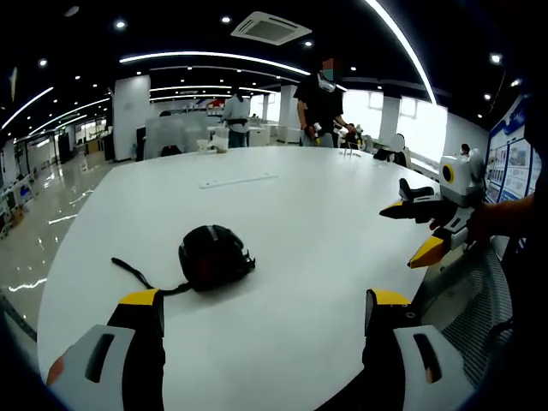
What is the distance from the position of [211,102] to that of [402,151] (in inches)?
244.59

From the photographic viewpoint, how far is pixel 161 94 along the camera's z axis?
472.8cm

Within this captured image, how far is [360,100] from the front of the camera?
4.69 meters

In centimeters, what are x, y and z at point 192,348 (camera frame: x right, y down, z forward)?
(-9.1, 16.5, 15.1)

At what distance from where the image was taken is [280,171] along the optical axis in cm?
75.9

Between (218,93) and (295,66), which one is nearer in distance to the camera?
(295,66)

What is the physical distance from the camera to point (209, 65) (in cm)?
378.3

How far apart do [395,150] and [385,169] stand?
0.91m

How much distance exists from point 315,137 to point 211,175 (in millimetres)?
1218

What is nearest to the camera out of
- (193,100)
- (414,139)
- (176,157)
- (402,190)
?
(402,190)

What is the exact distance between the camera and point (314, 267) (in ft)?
0.95

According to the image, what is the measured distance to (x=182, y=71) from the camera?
13.413ft

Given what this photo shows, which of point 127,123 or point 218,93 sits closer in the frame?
point 127,123

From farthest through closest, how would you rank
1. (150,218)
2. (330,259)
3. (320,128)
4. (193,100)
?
(193,100) → (320,128) → (150,218) → (330,259)

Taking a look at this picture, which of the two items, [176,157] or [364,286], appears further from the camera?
[176,157]

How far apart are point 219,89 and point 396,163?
258.89 inches

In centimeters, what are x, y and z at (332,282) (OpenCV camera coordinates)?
(10.2, 11.8, 26.1)

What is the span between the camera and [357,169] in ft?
3.21

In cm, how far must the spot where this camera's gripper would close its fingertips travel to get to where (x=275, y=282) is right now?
15.4

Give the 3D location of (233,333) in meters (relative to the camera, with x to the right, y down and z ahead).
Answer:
(-0.044, 0.153, 0.181)

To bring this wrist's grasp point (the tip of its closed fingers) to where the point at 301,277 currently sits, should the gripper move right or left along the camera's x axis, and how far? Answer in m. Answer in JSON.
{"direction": "right", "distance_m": 0.048}

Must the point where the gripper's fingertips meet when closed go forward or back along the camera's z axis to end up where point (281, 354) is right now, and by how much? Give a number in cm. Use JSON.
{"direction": "forward", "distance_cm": 4.4}

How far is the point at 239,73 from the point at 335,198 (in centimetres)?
652.0

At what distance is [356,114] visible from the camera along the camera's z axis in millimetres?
5002

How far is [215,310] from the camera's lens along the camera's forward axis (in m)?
0.21

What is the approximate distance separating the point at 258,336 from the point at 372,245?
30.4 centimetres

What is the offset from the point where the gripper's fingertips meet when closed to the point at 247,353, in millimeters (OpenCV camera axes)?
(-29, 108, 43)
